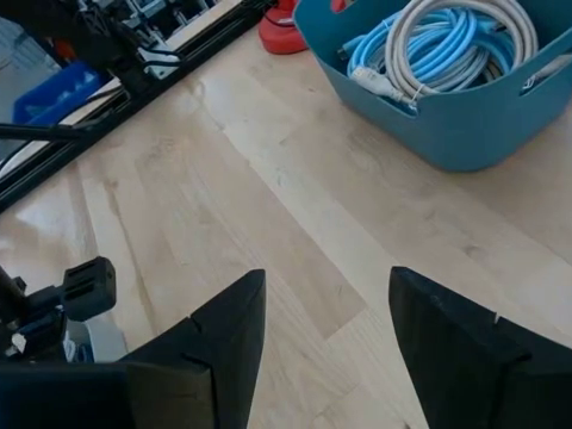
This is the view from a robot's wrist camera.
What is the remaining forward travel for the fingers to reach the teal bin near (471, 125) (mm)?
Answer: 211 millimetres
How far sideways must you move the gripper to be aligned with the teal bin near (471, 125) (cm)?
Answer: right by 13.2 centimetres
